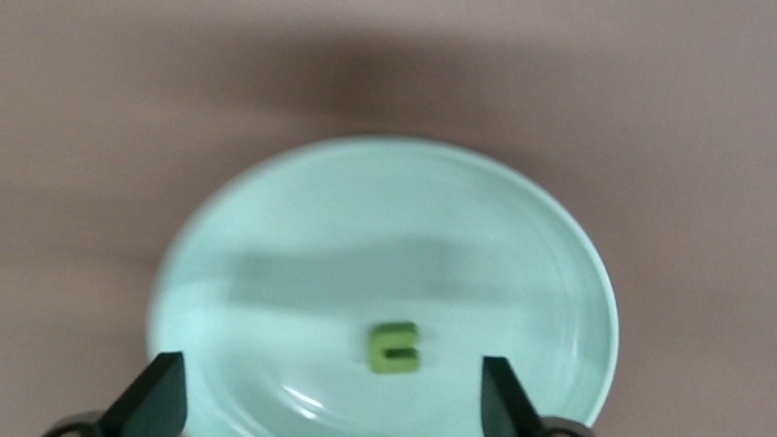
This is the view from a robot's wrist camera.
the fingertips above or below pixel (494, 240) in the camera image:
Below.
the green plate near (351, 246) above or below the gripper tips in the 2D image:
Above.
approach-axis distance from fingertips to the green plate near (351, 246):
6.3 cm.
